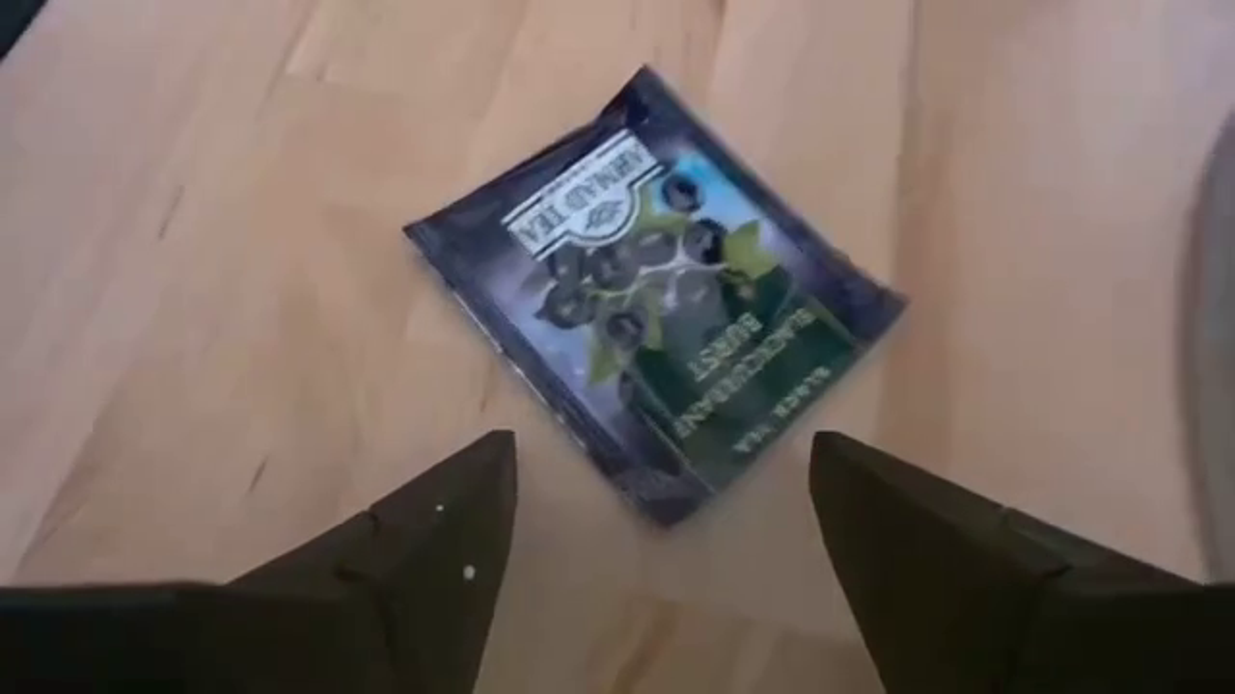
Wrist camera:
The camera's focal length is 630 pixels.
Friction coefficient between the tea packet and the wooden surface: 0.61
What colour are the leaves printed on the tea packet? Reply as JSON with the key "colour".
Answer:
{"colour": "green"}
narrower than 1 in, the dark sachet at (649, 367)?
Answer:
no
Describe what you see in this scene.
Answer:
A dark, square Ahmad Tea packet with a picture of blackcurrants lies on a light wooden surface. Two dark gripper fingers reach in from the bottom of the view, one on each side. Part of a grey, curved object shows at the right edge.
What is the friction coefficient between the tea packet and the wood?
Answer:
0.61
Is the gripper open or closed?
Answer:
It is open.
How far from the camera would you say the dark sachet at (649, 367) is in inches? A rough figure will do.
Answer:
5 in
